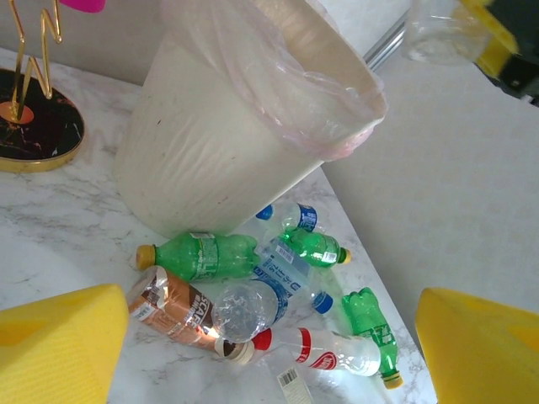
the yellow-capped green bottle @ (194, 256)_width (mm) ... 58
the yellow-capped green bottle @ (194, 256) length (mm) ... 164
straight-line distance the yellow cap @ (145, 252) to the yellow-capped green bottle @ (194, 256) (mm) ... 58
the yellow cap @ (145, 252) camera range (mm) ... 394
